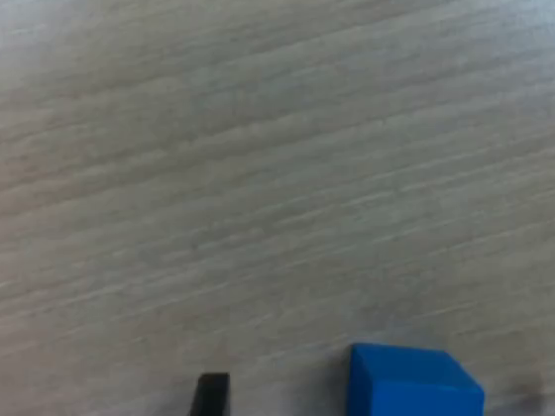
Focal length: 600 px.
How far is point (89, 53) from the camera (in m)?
0.149
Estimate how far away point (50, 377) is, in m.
0.155
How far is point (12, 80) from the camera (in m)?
0.149
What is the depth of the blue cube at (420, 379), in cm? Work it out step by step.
Physical size ≈ 3.0 cm
Edge pixels: (349, 379), (473, 379)
Size in the image = 473 - 349 = 124 px
Distance from the camera = focal length × physical size / size in the image = 600 × 3.0 / 124 = 14.5 cm
